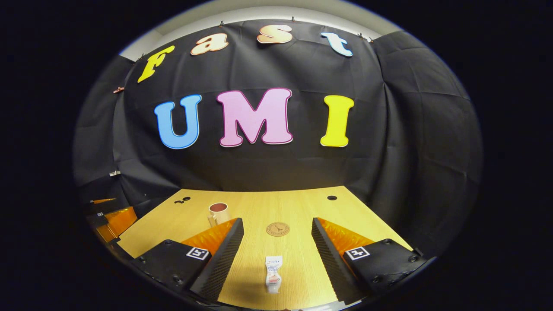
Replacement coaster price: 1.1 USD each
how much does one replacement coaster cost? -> 1.1 USD
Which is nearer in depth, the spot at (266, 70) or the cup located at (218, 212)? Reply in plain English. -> That's the cup located at (218, 212).
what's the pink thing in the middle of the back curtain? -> A letter M
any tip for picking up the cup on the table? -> Keep it upright, grip gently
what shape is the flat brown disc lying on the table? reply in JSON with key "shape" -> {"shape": "round"}
